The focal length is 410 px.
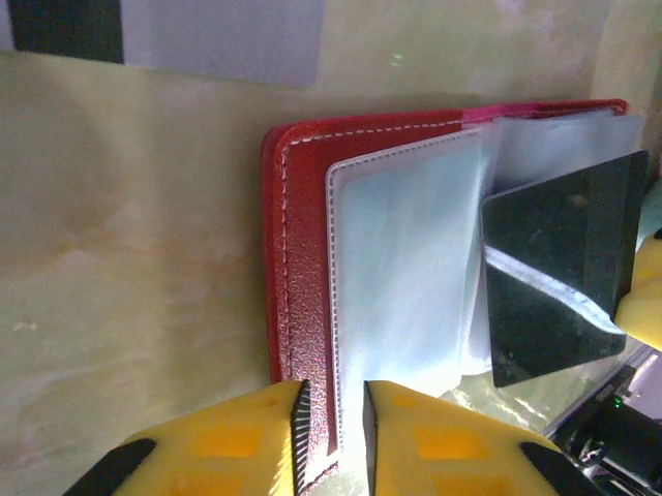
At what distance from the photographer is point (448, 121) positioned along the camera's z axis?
0.100 metres

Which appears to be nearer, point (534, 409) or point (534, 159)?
point (534, 159)

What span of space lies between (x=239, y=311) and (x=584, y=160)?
0.122 meters

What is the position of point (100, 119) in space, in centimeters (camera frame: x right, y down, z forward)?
(-3.4, -1.9, 6.0)

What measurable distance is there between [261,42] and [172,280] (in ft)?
0.152

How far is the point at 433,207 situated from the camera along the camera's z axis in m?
0.106

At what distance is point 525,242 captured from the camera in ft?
0.426

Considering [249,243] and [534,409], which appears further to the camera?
[534,409]

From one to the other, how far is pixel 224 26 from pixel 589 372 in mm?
418

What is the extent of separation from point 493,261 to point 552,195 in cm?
2.7

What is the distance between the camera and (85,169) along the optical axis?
6.2cm

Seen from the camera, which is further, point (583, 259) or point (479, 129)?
point (583, 259)

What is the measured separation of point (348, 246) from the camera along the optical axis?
0.092 m

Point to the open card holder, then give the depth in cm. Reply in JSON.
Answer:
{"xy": [301, 258], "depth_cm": 8.5}

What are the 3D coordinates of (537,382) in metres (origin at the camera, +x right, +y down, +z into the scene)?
(0.137, 0.090, 0.267)

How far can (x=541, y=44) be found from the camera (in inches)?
4.95

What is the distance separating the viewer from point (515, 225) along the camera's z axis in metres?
0.126

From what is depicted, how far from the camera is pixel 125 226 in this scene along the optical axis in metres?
0.068
